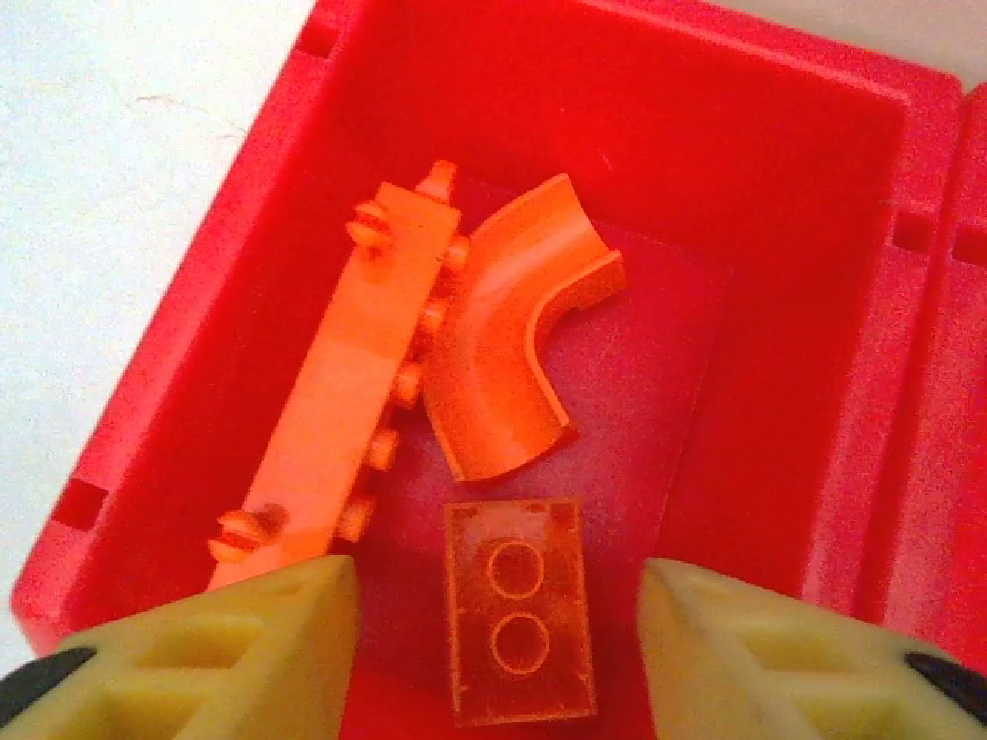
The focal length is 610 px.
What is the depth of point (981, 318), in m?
0.099
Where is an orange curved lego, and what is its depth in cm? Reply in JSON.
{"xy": [540, 262], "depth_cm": 15.4}
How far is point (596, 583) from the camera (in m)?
0.159
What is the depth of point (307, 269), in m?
0.125
